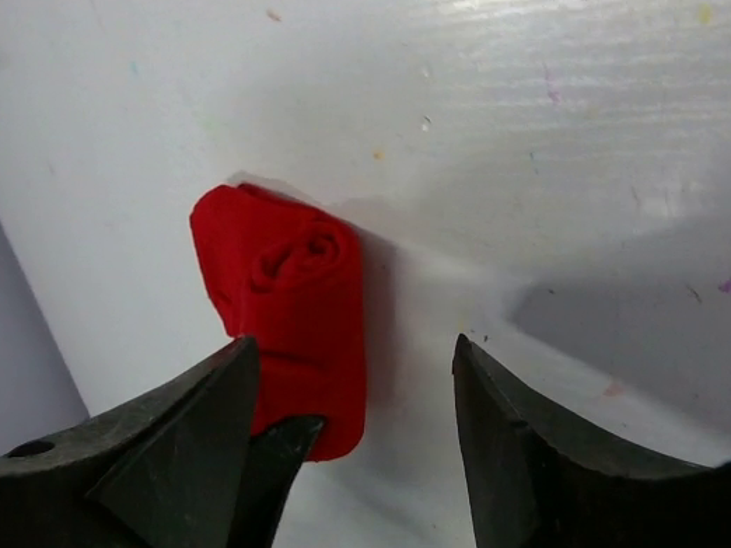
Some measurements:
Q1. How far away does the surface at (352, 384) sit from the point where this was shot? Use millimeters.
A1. About 194 mm.

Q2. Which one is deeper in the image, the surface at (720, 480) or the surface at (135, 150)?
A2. The surface at (135, 150).

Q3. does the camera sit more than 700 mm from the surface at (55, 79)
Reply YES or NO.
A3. NO.

